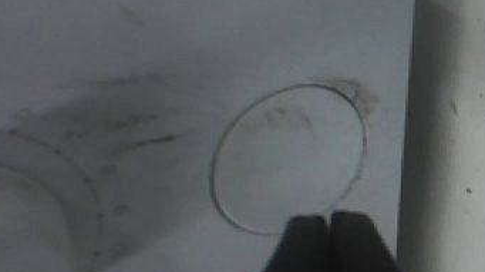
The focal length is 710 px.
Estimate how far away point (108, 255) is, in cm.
14.0
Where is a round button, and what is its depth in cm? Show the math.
Position in the image: (289, 157)
Opposite edges: (210, 190), (364, 123)
Apparent span = sqrt((364 - 210)**2 + (190 - 123)**2) = 168 px
Actual span ~ 3.7 cm
Distance from the camera = focal length * actual span / apparent span = 710 * 3.7 / 168 = 15.6 cm
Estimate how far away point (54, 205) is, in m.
0.124
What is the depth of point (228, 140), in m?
0.143
